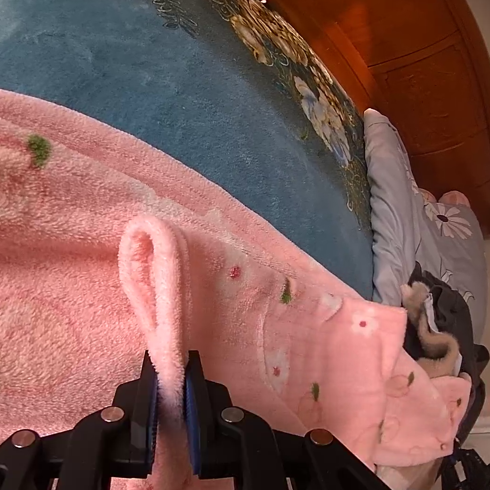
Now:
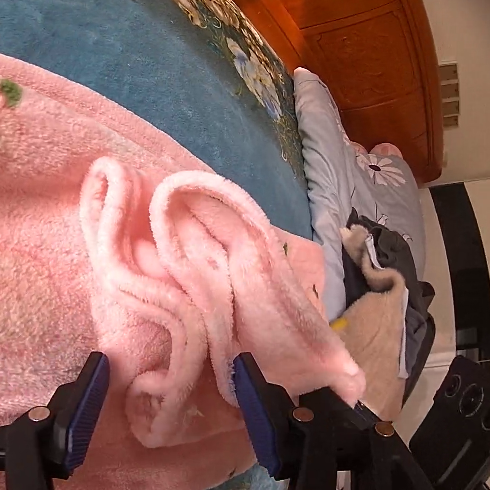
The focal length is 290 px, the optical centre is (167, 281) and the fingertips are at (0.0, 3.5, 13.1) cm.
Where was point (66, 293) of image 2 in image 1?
[87, 338]
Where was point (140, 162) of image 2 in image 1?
[176, 220]
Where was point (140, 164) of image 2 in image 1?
[177, 223]
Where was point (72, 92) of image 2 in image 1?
[114, 142]
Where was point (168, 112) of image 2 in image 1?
[224, 159]
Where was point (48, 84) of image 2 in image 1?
[89, 133]
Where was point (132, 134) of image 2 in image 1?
[177, 186]
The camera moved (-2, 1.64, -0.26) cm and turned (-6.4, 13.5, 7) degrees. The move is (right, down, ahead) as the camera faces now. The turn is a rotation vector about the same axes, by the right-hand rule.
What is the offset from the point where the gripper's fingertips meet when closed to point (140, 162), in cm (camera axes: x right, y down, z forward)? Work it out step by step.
In image 1: (176, 220)
Lens distortion: small
Without the rotation = (176, 220) rotated by (6.4, -13.5, -7) degrees = (96, 187)
Disparity in x = 96 - 140 = -44 px
Pixels from centre = 96 - 167 = -71 px
Depth = (focal length × move right - pixels from centre × move ahead) / disparity = (290 × (-2) - (-71) × (-0.26)) / (-44) = (-580 - 18.46) / (-44) = -598.46 / (-44) = 13.6 cm
Right of the camera ≈ -1.4 cm
Down from the camera ≈ -6.0 cm
Offset = (right, down, depth) - fingertips = (-1.4, -6.0, 13.6) - (0.0, 3.5, 13.1) = (-1.4, -9.5, 0.5) cm
Would the fingertips close on that exact spot? no
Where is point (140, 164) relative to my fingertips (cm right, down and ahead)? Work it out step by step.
In image 1: (177, 223)
Lens distortion: small
Without the rotation = (177, 223) rotated by (6.4, -13.5, -7) degrees = (98, 190)
Disparity in x = 98 - 140 = -42 px
Pixels from centre = 98 - 167 = -69 px
Depth = (focal length × move right - pixels from centre × move ahead) / disparity = (290 × (-2) - (-69) × (-0.26)) / (-42) = (-580 - 17.94) / (-42) = -597.94 / (-42) = 14.2 cm
Right of the camera ≈ -1.4 cm
Down from the camera ≈ -6.1 cm
Offset = (right, down, depth) - fingertips = (-1.4, -6.1, 14.2) - (0.0, 3.5, 13.1) = (-1.4, -9.6, 1.1) cm
Would the fingertips close on that exact spot? no
